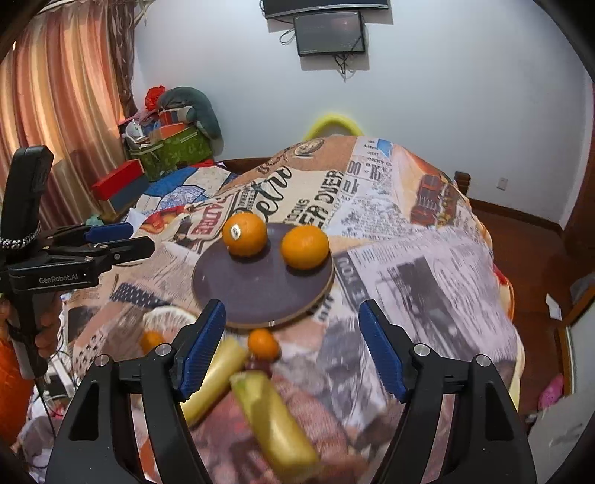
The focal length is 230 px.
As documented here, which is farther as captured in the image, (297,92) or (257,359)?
(297,92)

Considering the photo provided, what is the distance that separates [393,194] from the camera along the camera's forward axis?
466mm

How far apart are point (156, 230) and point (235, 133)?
1393mm

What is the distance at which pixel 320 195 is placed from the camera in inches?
18.28

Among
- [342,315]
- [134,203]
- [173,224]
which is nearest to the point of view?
[342,315]

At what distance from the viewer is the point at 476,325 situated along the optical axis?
0.22 metres

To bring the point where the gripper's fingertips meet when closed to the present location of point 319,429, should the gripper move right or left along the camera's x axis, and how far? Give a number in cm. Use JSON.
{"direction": "right", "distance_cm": 2.4}

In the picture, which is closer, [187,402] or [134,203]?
[187,402]

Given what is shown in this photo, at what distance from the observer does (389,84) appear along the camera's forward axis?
101.2 cm

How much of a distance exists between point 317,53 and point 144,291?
1.41 m

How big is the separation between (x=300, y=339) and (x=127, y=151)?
6.769 feet

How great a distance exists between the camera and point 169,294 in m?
0.30

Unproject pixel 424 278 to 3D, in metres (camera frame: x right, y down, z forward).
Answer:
(0.185, 0.043, 0.280)

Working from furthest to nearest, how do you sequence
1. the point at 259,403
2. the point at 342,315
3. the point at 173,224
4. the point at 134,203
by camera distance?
the point at 134,203 > the point at 173,224 > the point at 342,315 > the point at 259,403

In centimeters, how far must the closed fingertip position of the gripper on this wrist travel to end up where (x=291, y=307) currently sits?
13.3

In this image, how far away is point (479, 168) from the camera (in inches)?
43.09

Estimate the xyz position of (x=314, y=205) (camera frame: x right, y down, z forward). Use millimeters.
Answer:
(45, -81, 438)

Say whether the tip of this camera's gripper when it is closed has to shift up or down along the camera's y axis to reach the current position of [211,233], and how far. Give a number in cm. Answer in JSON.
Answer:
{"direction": "up", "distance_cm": 6.1}

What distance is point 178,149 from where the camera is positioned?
4.547 ft

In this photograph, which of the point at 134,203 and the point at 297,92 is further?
the point at 297,92

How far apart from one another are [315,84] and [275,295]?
139.7 centimetres

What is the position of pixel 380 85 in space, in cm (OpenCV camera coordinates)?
(53.0, -95.5, 103.8)

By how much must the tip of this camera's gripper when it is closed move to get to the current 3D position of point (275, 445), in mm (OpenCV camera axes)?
(-13, 118, 1)

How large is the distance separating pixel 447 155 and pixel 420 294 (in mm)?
1395

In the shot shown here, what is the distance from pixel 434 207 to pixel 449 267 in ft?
0.62

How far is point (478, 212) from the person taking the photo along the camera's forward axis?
125.6 centimetres

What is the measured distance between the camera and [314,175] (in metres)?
0.53
